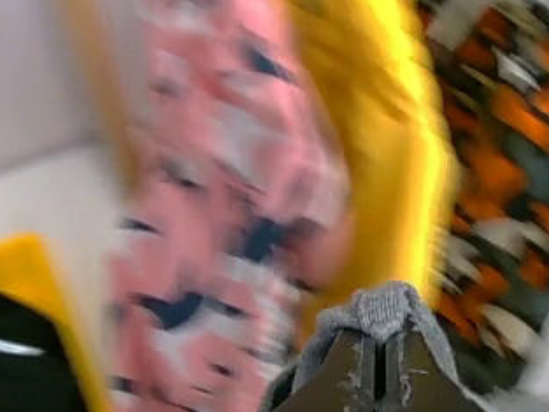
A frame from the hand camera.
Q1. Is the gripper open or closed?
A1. Closed, or nearly so.

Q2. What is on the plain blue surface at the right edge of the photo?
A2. That surface isn't plain blue; it's a mottled mix of orange, white and dark colours.

Q3. Does the spot near (35,274) lie beyond 31 cm of the camera? Write 1 for yes and 0 for no.
A3. 1

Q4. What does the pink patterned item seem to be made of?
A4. It seems to be made of soft fabric.

